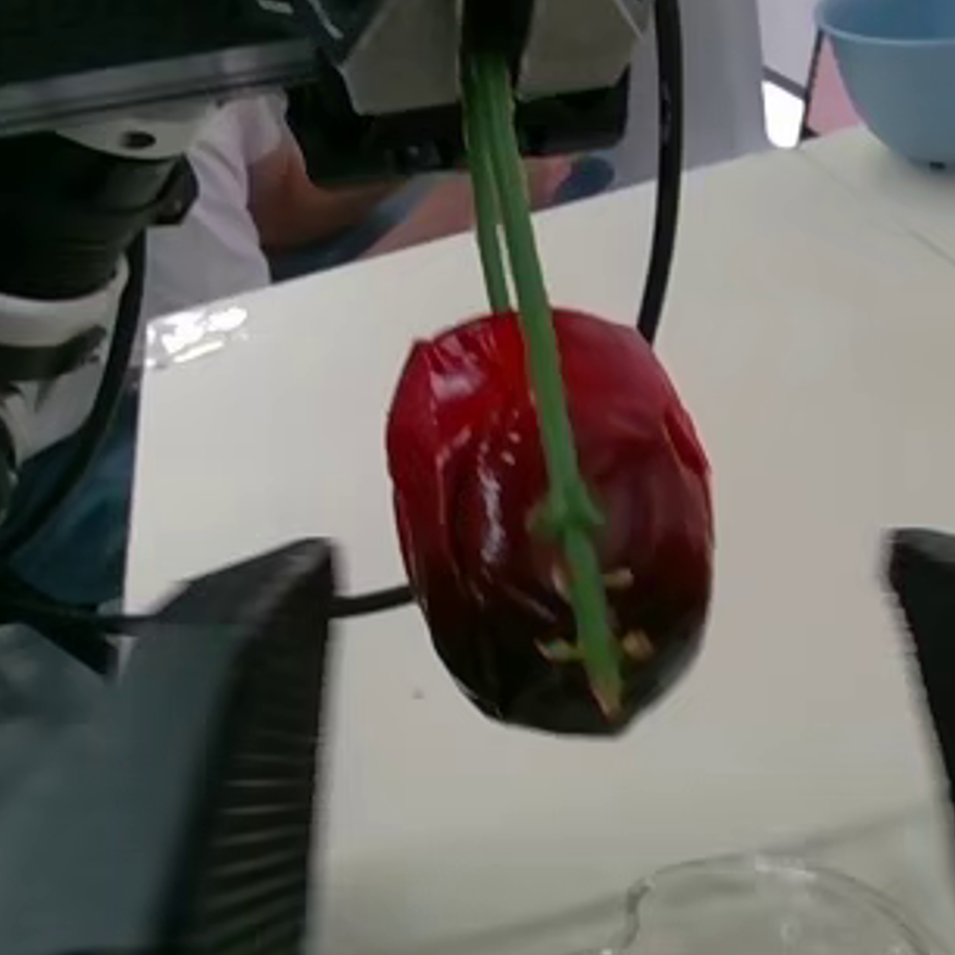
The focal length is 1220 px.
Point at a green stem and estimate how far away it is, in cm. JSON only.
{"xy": [572, 513], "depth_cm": 8.3}
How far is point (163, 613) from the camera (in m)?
0.09
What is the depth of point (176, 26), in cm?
14.1
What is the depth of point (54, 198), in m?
0.24
